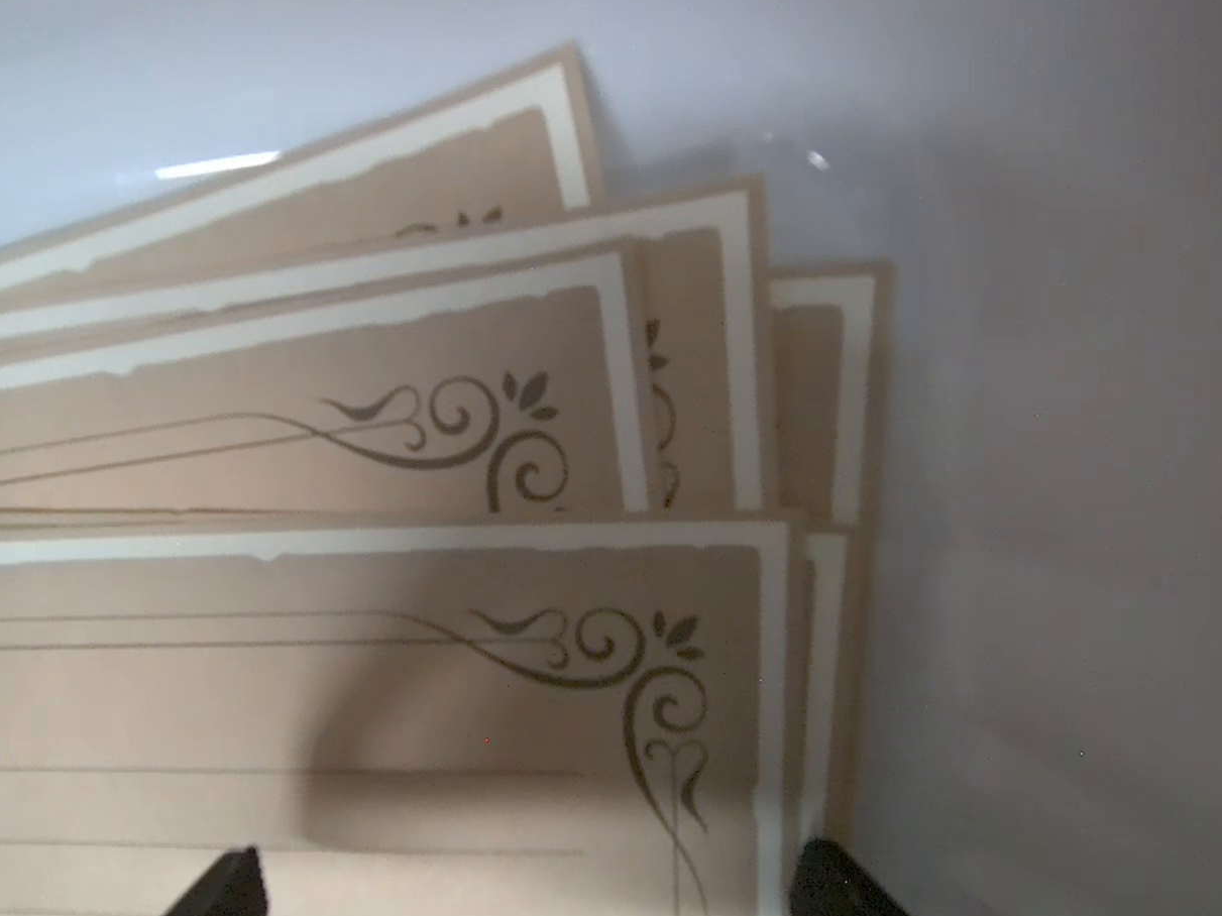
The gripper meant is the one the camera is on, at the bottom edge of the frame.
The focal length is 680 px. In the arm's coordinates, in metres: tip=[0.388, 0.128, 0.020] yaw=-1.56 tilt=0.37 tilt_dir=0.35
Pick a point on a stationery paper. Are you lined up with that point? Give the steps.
Stationery paper: at (180, 738)
Going straight down, the gripper lands at: (520, 861)
Error right in the image ≈ -0.053 m
Error up in the image ≈ 0.015 m
Image right, in the arm's axes = (cos(yaw), sin(yaw)) = (cos(-1.56), sin(-1.56)) = (0.011, -1.000)
Image up, in the arm's axes = (-sin(yaw), cos(yaw)) = (1.000, 0.011)
Move = error right × image right + error up × image up = -0.053 × (0.011, -1.000) + 0.015 × (1.000, 0.011) = (0.014, 0.053) m
New position = tip + move = (0.388, 0.128) + (0.014, 0.053) = (0.402, 0.181) m
Length of the move = √(0.014² + 0.053²) = 0.055 m
Lined up (within 0.02 m)? 0.055 ≥ 0.02, so no
